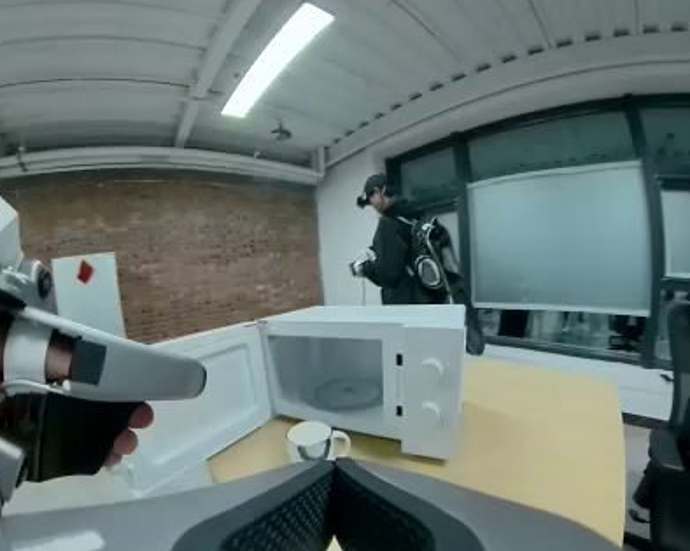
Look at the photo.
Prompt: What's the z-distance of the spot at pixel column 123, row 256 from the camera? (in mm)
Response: approximately 2230mm

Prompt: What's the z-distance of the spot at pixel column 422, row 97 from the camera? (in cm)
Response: approximately 247.8cm

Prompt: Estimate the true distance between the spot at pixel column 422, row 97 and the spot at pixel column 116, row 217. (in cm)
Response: approximately 323.3cm

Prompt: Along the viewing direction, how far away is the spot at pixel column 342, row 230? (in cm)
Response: approximately 355.0cm

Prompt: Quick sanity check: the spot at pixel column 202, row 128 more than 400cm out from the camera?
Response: no

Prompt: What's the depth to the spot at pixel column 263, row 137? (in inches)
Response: approximately 117.4in

